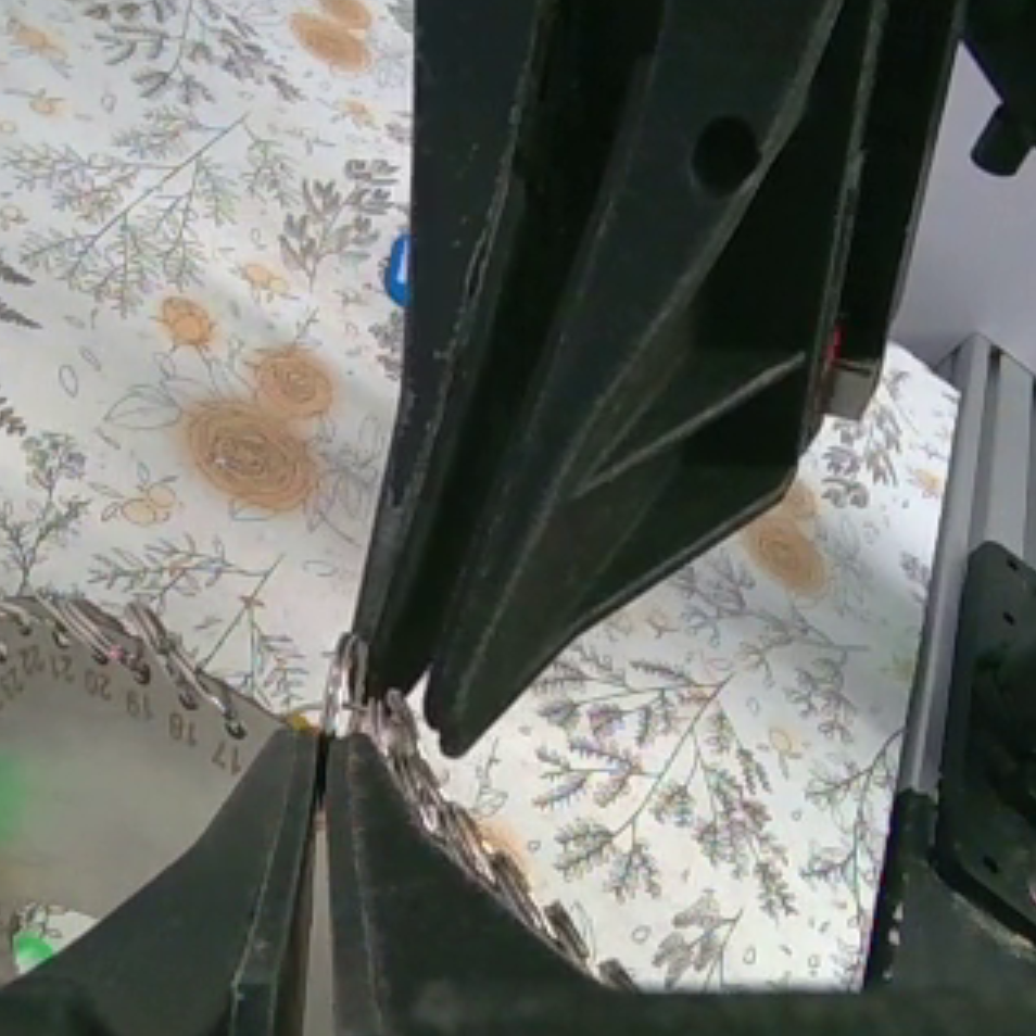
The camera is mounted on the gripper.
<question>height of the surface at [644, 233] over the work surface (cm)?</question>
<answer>18.4 cm.</answer>
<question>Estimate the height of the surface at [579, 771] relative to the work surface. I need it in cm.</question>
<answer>0.0 cm.</answer>
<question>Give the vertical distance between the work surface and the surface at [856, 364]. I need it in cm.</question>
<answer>17.0 cm.</answer>
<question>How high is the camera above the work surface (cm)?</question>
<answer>25.0 cm.</answer>
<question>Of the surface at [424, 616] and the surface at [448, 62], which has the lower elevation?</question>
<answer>The surface at [424, 616].</answer>
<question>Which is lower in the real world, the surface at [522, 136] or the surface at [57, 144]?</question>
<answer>The surface at [57, 144].</answer>
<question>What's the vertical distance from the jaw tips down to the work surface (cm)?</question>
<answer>13.4 cm.</answer>
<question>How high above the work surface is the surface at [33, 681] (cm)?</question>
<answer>8.0 cm.</answer>
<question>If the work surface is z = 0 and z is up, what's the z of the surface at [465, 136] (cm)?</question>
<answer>17.7 cm.</answer>
